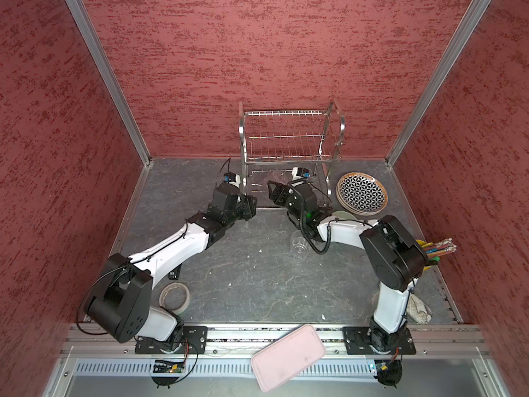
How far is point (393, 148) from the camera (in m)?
1.199
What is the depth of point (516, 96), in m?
0.669
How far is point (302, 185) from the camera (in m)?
0.769
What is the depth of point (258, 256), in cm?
92.9
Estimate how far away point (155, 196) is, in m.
1.089
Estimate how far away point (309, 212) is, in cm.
74.7
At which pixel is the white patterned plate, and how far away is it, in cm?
(354, 190), 109.0 cm
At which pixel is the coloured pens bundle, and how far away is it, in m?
(447, 242), 0.773 m
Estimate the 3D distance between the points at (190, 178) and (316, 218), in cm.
64.2
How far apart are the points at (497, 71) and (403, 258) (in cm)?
63.6
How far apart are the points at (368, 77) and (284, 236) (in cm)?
66.8
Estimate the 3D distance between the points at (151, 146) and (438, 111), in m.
1.214
